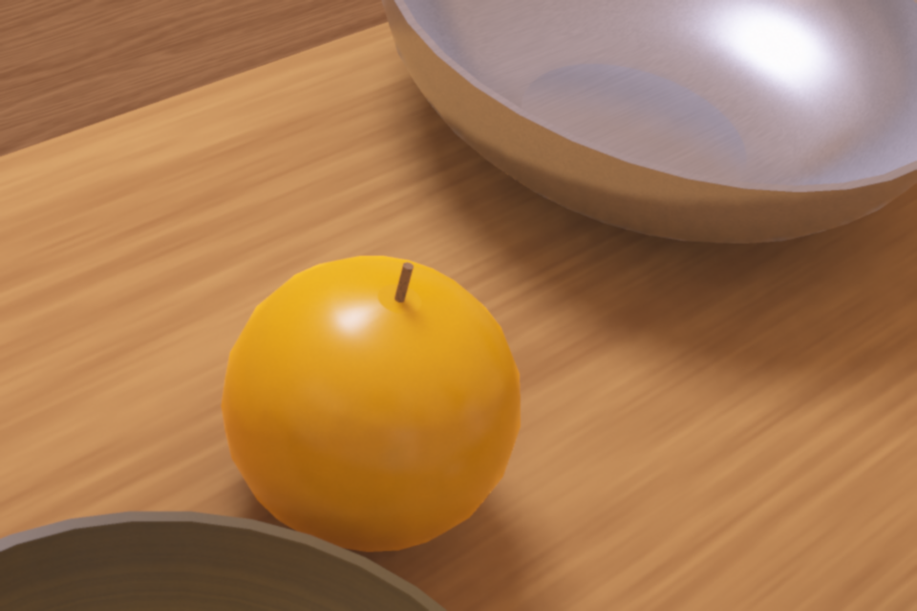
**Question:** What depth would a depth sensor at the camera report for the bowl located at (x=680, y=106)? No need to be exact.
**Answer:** About 64 centimeters

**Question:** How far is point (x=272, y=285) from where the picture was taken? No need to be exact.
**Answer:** About 53 centimeters

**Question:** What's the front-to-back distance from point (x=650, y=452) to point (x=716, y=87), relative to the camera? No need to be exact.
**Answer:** About 15 centimeters

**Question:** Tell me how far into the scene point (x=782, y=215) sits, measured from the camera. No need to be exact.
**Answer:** About 53 centimeters

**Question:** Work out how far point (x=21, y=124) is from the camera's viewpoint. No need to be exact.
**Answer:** About 195 centimeters

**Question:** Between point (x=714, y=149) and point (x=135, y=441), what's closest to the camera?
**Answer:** Point (x=135, y=441)

